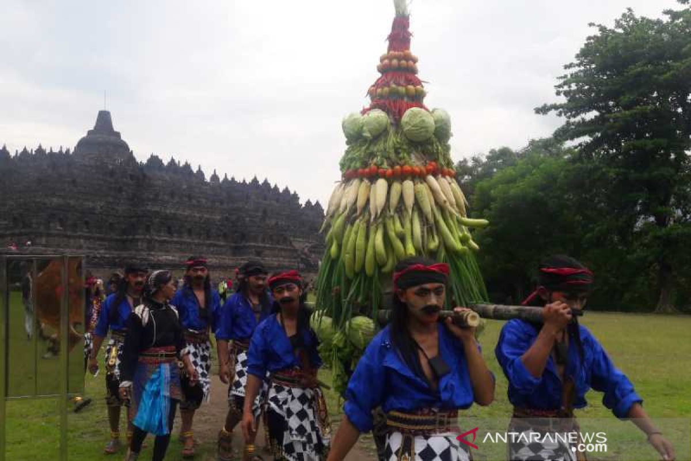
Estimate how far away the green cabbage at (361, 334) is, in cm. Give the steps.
Edges: (361, 315), (361, 349)
Physical size ≈ 21.2 cm
Apparent size = 349 - 315 = 34 px
Focal length ≈ 610 px
Depth = focal length × physical size / apparent size = 610 × 21.2 / 34 = 380.4 cm
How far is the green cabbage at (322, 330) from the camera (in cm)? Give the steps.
Edges: (317, 311), (325, 345)
Physical size ≈ 23.0 cm
Apparent size = √((325 - 317)² + (345 - 311)²) = 35 px
Depth = focal length × physical size / apparent size = 610 × 23.0 / 35 = 400.9 cm
